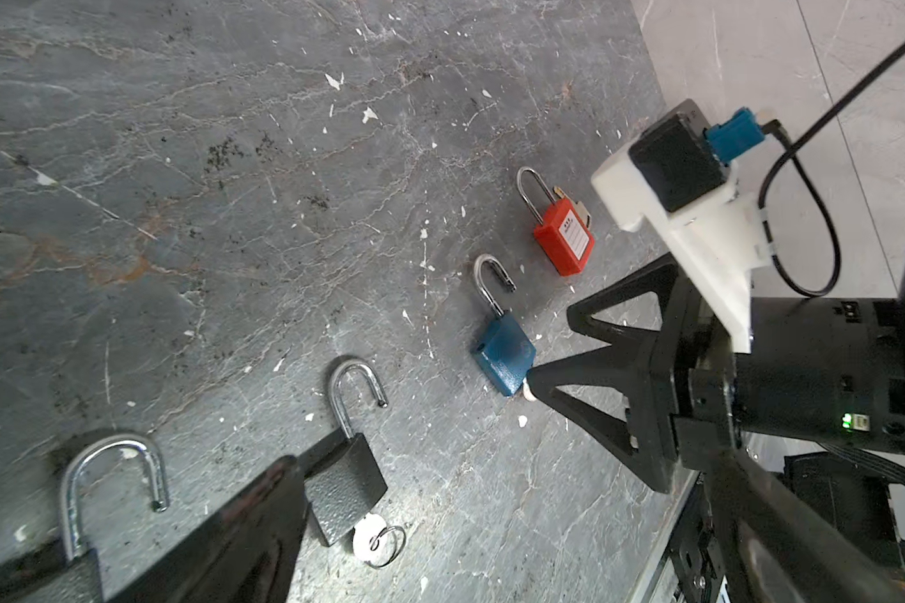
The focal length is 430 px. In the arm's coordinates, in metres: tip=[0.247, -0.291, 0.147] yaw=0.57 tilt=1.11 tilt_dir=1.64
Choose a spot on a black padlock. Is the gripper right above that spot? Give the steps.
Black padlock: at (345, 485)
Going straight down, the gripper lands at: (289, 475)
Gap right in the picture ~ 0.020 m
Gap up in the picture ~ -0.004 m
Picture right, in the arm's axes = (cos(yaw), sin(yaw)) = (cos(0.57), sin(0.57)) = (0.842, 0.540)
Picture up, in the arm's axes = (-sin(yaw), cos(yaw)) = (-0.540, 0.842)
Move = gap right * picture right + gap up * picture up = 0.020 * (0.842, 0.540) + (-0.004) * (-0.540, 0.842) = (0.019, 0.007) m
Goal = tip + move = (0.247, -0.291) + (0.019, 0.007) = (0.266, -0.284) m
Distance to move = sqrt(0.019**2 + 0.007**2) = 0.02025 m
Lined up (within 0.02 m)? 0.02025 >= 0.02, so no
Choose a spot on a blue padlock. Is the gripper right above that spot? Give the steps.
Blue padlock: at (503, 351)
Going straight down, the gripper lands at: (289, 475)
Gap right in the picture ~ 0.108 m
Gap up in the picture ~ 0.060 m
Picture right, in the arm's axes = (cos(yaw), sin(yaw)) = (cos(0.57), sin(0.57)) = (0.842, 0.540)
Picture up, in the arm's axes = (-sin(yaw), cos(yaw)) = (-0.540, 0.842)
Move = gap right * picture right + gap up * picture up = 0.108 * (0.842, 0.540) + 0.060 * (-0.540, 0.842) = (0.059, 0.109) m
Goal = tip + move = (0.247, -0.291) + (0.059, 0.109) = (0.306, -0.182) m
Distance to move = sqrt(0.059**2 + 0.109**2) = 0.124 m
Lined up (within 0.02 m)? 0.124 >= 0.02, so no
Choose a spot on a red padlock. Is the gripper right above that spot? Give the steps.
Red padlock: at (562, 234)
Going straight down, the gripper lands at: (289, 475)
Gap right in the picture ~ 0.160 m
Gap up in the picture ~ 0.149 m
Picture right, in the arm's axes = (cos(yaw), sin(yaw)) = (cos(0.57), sin(0.57)) = (0.842, 0.540)
Picture up, in the arm's axes = (-sin(yaw), cos(yaw)) = (-0.540, 0.842)
Move = gap right * picture right + gap up * picture up = 0.160 * (0.842, 0.540) + 0.149 * (-0.540, 0.842) = (0.054, 0.212) m
Goal = tip + move = (0.247, -0.291) + (0.054, 0.212) = (0.301, -0.079) m
Distance to move = sqrt(0.054**2 + 0.212**2) = 0.219 m
Lined up (within 0.02 m)? 0.219 >= 0.02, so no
